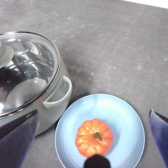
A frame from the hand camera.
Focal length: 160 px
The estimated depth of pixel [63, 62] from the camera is 36.3 cm.
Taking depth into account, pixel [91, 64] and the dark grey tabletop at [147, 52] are 18.3 cm apart.
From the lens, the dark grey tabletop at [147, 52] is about 48.8 cm away.
